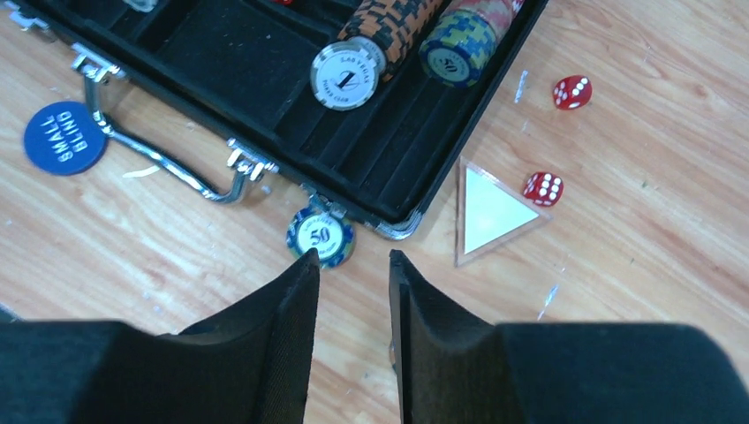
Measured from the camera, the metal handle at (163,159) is 22.7 centimetres away.
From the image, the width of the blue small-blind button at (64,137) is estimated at 4.2 centimetres.
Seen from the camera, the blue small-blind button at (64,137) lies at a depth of 23.0 centimetres.
